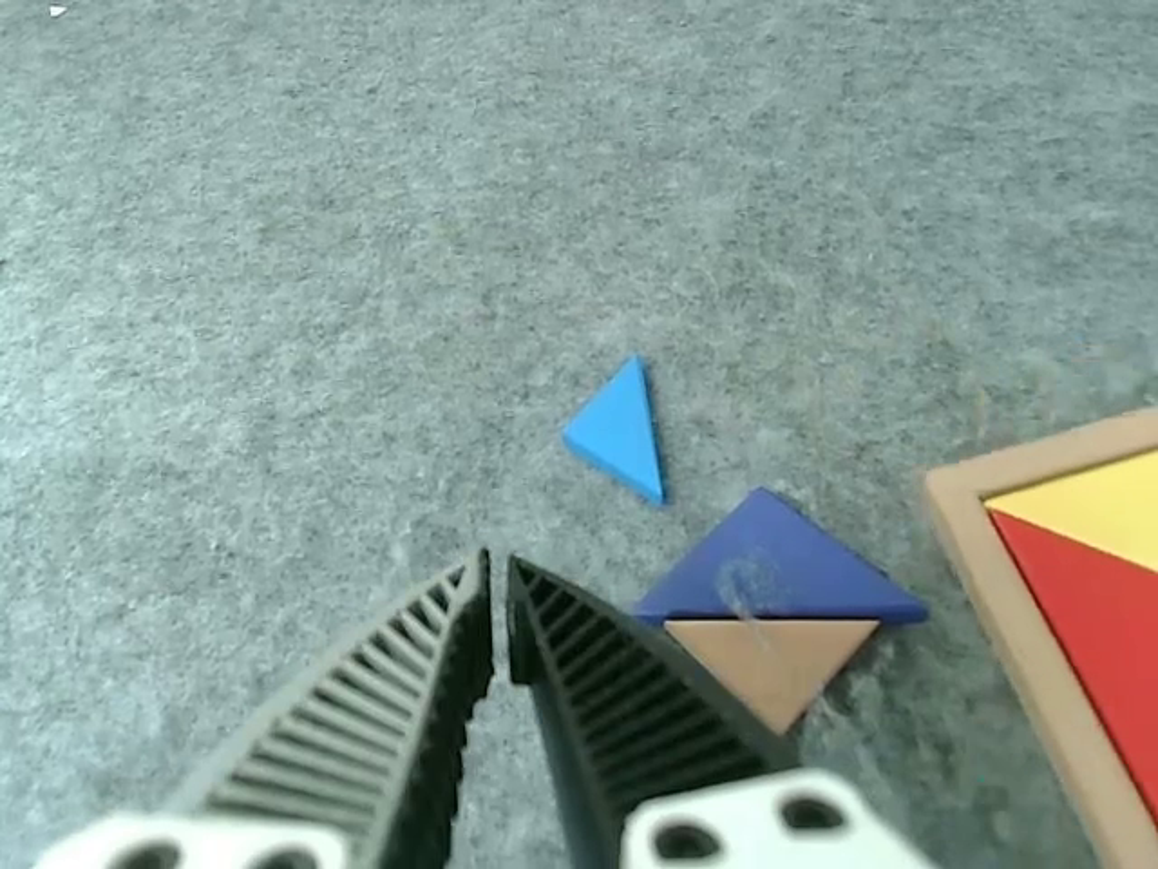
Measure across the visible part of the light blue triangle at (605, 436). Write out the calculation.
Physical size ≈ 2.4 cm
Opposite edges: (566, 443), (655, 428)
Size in the image = sqrt((655 - 566)^2 + (443 - 428)^2) = 90 px
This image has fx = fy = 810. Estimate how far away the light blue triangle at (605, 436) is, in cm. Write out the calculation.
Distance = focal length * physical size / size in the image = 810 * 2.4 / 90 = 21.6 cm
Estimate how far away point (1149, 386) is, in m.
0.209
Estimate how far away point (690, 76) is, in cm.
30.4
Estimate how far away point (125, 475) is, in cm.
24.3
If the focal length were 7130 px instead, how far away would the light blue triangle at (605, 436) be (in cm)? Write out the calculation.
Distance = focal length * physical size / size in the image = 7130 * 2.4 / 90 = 190.1 cm
